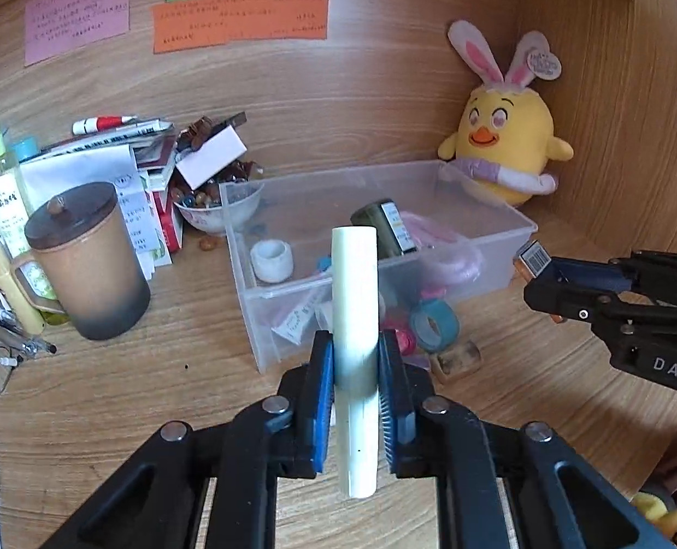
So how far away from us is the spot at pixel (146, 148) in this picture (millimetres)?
Looks like 255 mm.
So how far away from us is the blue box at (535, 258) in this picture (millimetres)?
Looks like 172 mm.
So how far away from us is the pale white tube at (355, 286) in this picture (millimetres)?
Looks like 111 mm.
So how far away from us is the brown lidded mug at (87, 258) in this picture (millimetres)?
Looks like 198 mm.
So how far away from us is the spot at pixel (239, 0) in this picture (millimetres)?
Looks like 273 mm.
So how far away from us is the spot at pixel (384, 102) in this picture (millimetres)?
Looks like 420 mm.
